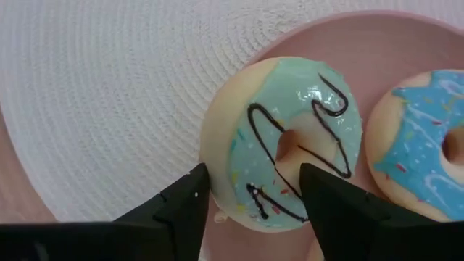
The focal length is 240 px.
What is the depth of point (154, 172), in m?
0.137
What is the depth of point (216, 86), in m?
0.143
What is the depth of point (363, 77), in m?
0.137
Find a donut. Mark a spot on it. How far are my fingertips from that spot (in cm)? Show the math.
Where the fingertips would meet: pixel (255, 172), depth: about 10.9 cm
Donut: pixel (284, 101), depth: about 9.4 cm
Ahead = object depth - fingertip depth = 9.4 - 10.9 = -1.5 cm
Right of the fingertips: about 1.0 cm
Down from the fingertips: about -3.1 cm
Distance = sqrt(ahead^2 + right^2 + down^2) = sqrt((-1.5)^2 + 1.0^2 + (-3.1)^2) = 3.6 cm
